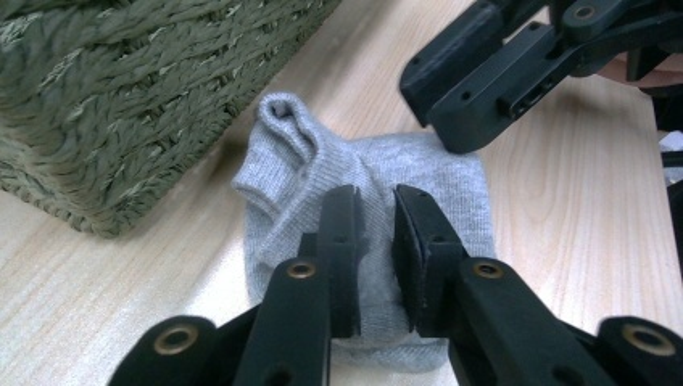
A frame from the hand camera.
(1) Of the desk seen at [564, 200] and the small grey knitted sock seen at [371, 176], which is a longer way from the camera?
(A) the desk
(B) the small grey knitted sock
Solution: (A)
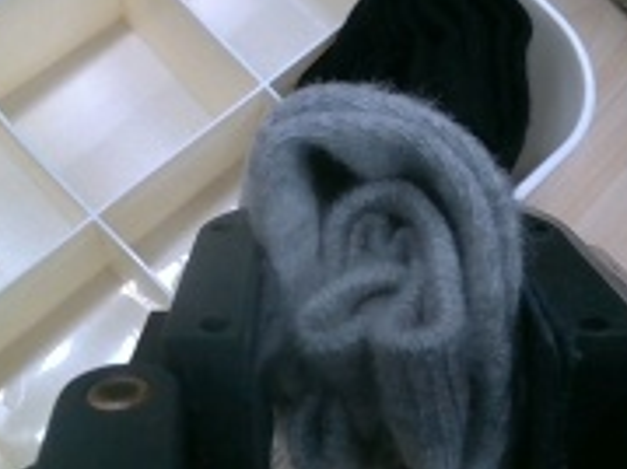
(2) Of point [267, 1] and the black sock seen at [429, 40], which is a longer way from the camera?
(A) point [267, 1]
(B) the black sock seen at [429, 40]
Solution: (A)
